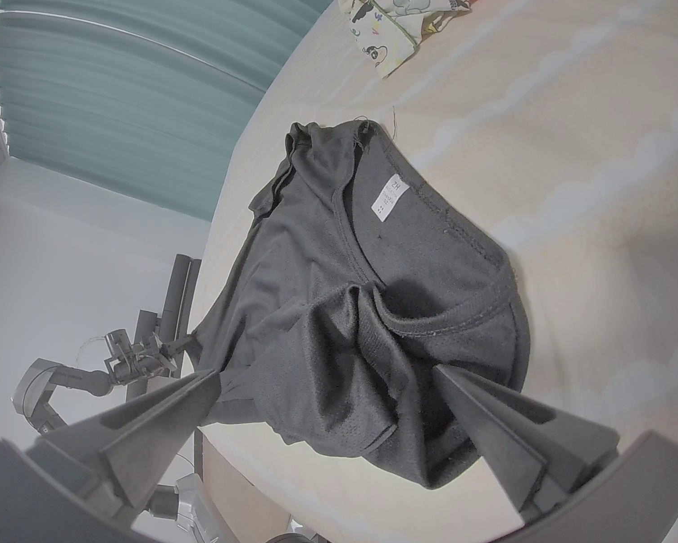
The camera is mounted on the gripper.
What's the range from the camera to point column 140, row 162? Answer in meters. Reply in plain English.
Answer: The distance from the camera to point column 140, row 162 is 1.473 meters.
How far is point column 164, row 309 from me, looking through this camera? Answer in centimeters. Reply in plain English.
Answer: Along the camera's viewing axis, point column 164, row 309 is 181.3 centimeters out.
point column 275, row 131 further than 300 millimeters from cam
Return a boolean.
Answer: true
